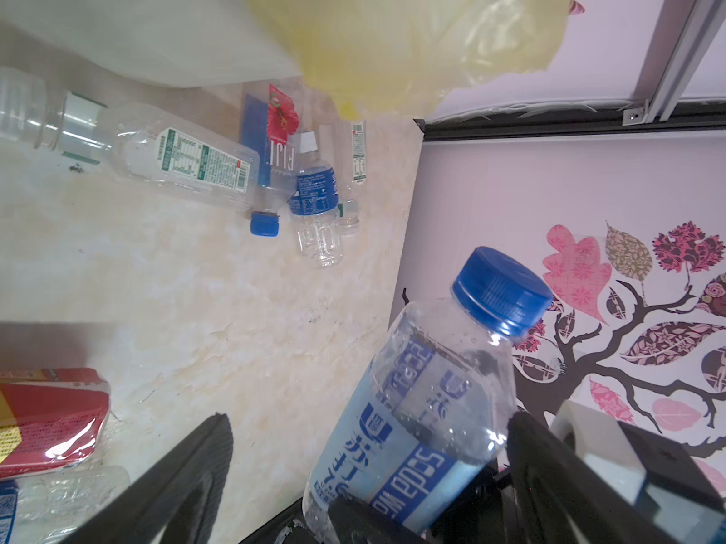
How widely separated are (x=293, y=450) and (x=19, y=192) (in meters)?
0.449

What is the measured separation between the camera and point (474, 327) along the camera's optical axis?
0.120m

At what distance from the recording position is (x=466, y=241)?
69.5 cm

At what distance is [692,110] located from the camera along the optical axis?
1.610 feet

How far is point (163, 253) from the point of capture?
0.291 m

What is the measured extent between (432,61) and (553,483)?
103mm

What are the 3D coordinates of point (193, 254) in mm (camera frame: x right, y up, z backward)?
(-174, 18, -315)

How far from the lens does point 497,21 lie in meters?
0.070

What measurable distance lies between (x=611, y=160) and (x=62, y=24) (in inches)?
30.05

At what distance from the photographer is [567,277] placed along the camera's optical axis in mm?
587

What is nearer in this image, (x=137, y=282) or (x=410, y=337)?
(x=410, y=337)

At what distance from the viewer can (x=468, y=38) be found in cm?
7.2

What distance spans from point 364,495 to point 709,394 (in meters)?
0.643

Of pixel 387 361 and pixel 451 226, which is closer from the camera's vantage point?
pixel 387 361

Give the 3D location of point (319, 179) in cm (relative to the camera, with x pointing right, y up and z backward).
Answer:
(-5.1, 10.4, -36.1)

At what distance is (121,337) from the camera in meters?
0.277

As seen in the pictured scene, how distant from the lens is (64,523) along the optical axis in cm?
27.0

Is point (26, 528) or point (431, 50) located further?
point (26, 528)

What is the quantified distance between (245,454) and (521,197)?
2.178 ft

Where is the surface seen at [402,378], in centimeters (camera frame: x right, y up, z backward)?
(1.6, -4.0, -12.4)

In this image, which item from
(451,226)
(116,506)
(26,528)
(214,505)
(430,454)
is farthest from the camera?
(451,226)

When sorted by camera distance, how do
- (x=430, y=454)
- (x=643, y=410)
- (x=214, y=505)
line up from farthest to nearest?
(x=643, y=410)
(x=430, y=454)
(x=214, y=505)

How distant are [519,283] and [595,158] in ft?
2.128
